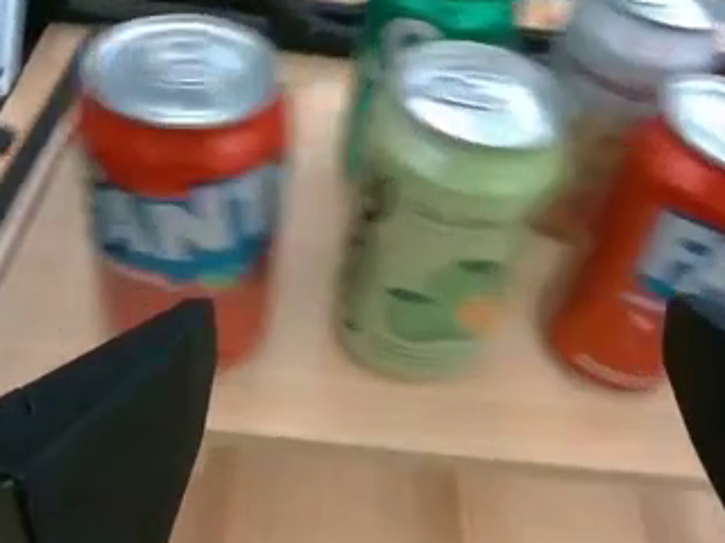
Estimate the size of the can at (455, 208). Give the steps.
Physical size ≈ 12.8 cm
Edges: (427, 379), (483, 44)
Apparent size = sqrt((483 - 427)^2 + (379 - 44)^2) = 340 px
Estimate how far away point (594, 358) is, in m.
0.290
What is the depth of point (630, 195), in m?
0.252
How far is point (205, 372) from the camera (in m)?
0.100
